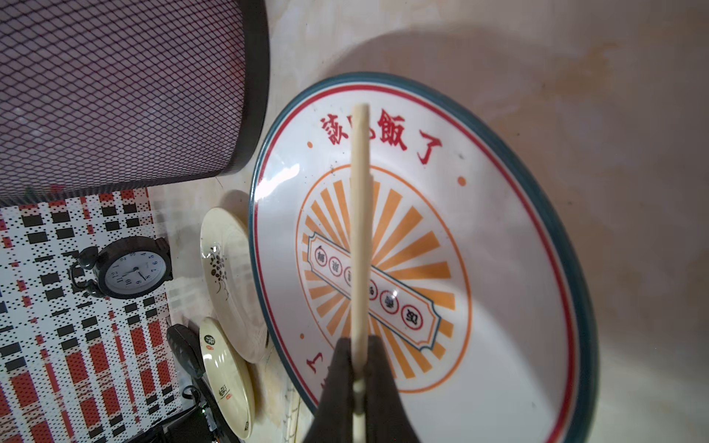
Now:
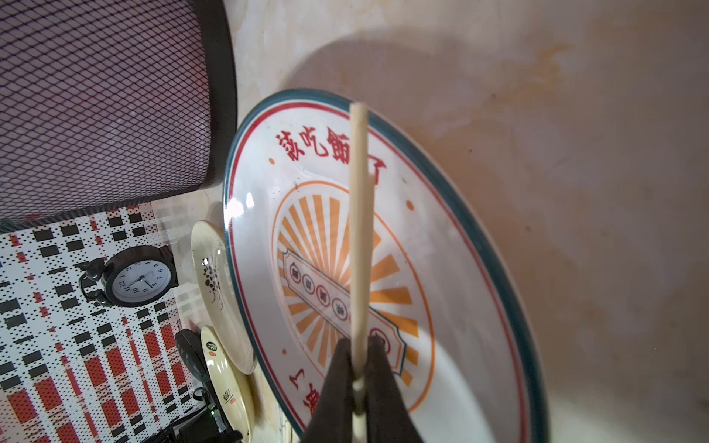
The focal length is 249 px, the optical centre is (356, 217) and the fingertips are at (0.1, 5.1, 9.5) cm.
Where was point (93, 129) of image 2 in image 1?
[131, 105]
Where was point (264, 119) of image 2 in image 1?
[311, 102]
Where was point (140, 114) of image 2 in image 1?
[175, 95]
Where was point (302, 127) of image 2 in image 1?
[352, 110]
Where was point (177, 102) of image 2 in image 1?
[213, 85]
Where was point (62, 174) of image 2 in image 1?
[96, 148]
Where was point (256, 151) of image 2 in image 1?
[295, 134]
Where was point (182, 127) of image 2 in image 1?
[216, 110]
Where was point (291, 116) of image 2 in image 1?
[342, 99]
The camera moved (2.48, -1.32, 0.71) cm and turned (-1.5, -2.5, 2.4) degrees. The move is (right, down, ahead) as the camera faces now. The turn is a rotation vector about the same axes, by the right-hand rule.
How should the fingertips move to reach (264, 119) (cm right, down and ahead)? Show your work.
Match in image 1: (311, 102)
Lens distortion: small
Without the rotation = (311, 102) rotated by (1.5, 2.5, -2.4) degrees = (317, 97)
Disparity in x = 317 − 264 = 53 px
Pixels from centre = 317 − 356 = -39 px
Depth = (focal length × move right − pixels from centre × move ahead) / disparity = (249 × 2.48 − (-39) × 0.71) / 53 = (617.52 − (-27.69)) / 53 = 645.21 / 53 = 12.2 cm
Right of the camera ≈ -4.5 cm
Down from the camera ≈ -4.5 cm
From the fingertips = (right, down, depth) − fingertips = (-4.5, -4.5, 12.2) − (0.1, 5.1, 9.5) = (-4.6, -9.6, 2.7) cm
Between the fingers? no
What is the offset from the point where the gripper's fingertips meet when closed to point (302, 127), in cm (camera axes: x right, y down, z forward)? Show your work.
Match in image 1: (352, 110)
Lens distortion: small
Without the rotation = (352, 110) rotated by (1.5, 2.5, -2.4) degrees = (358, 102)
Disparity in x = 358 − 302 = 56 px
Pixels from centre = 358 − 356 = 2 px
Depth = (focal length × move right − pixels from centre × move ahead) / disparity = (249 × 2.48 − 2 × 0.71) / 56 = (617.52 − 1.42) / 56 = 616.1 / 56 = 11.0 cm
Right of the camera ≈ -2.4 cm
Down from the camera ≈ -3.8 cm
From the fingertips = (right, down, depth) − fingertips = (-2.4, -3.8, 11.0) − (0.1, 5.1, 9.5) = (-2.5, -8.9, 1.5) cm
Between the fingers? no
